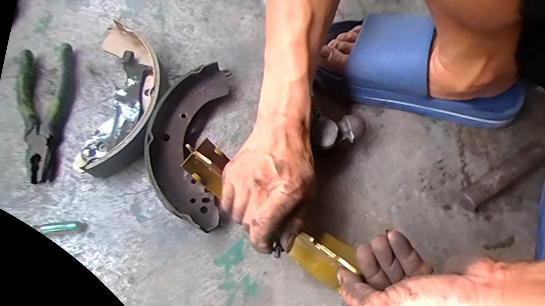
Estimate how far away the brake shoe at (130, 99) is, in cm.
42.6
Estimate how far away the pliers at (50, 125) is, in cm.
43.1
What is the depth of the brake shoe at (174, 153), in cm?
40.6
